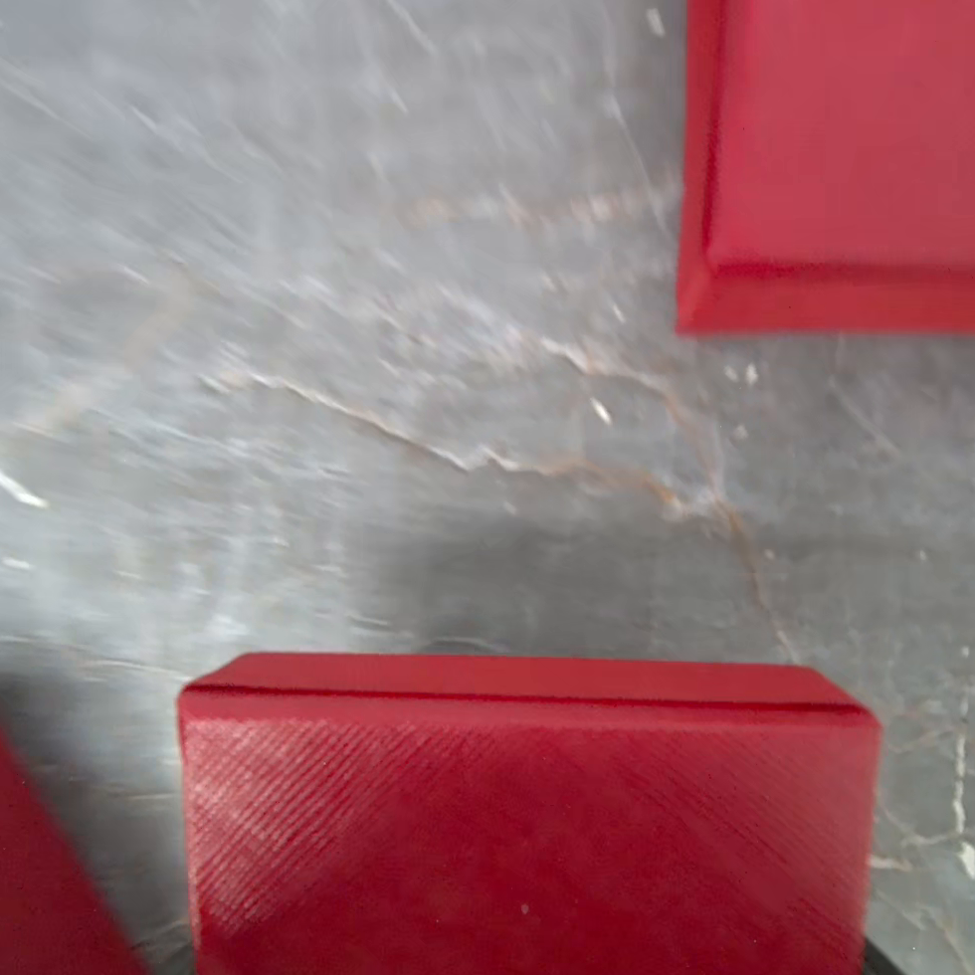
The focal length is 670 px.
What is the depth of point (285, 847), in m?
0.080
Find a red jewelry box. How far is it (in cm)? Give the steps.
Location: (528, 873)
Endpoints: (193, 920), (861, 920)
Size in pixels = 861 - 193 = 668 px
Real size ≈ 8.0 cm
Depth = focal length × real size / size in pixels = 670 × 8.0 / 668 = 8.0 cm
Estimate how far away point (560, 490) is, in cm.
12.5
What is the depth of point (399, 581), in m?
0.126
